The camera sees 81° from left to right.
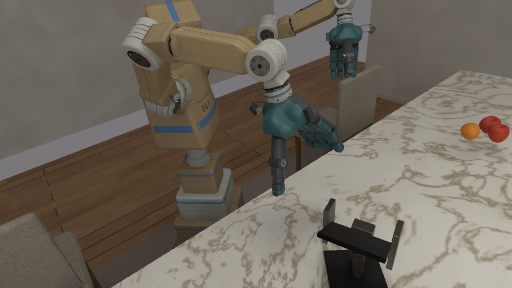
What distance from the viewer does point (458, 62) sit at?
286.3 cm

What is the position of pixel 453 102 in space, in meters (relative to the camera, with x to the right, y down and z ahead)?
(0.998, -0.210, 1.510)

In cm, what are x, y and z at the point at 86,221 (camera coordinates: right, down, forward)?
(-133.1, 60.9, 234.7)

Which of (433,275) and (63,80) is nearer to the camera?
(433,275)

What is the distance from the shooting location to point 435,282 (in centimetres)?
74.0

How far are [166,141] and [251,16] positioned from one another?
3.879 metres

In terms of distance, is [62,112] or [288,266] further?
[62,112]

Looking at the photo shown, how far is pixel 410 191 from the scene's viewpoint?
1012mm

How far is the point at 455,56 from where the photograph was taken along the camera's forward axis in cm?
286.3

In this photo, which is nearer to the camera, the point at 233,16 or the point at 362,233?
the point at 362,233

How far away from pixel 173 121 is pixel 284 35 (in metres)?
0.595

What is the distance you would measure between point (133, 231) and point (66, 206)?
769mm

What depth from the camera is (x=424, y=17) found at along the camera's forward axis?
9.642 feet

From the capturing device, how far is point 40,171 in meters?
3.015

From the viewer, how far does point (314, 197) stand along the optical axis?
103.1 cm

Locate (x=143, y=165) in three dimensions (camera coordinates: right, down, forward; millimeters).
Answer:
(-1103, 211, 2931)

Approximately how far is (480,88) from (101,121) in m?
3.866

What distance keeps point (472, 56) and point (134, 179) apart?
3314 mm

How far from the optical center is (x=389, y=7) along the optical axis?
10.381ft

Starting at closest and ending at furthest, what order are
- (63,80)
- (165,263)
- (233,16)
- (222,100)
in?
1. (165,263)
2. (63,80)
3. (222,100)
4. (233,16)

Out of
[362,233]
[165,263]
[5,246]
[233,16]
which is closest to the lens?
[362,233]

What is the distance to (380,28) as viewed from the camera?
3.333 meters

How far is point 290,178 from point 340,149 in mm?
410
